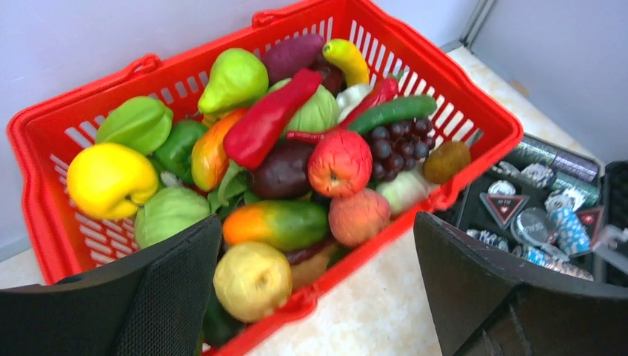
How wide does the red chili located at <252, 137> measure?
I'd estimate 3.9 cm.
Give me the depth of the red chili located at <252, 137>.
It's about 32.4 cm away.
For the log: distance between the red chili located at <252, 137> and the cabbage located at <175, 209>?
Best guess: 10.7 cm.
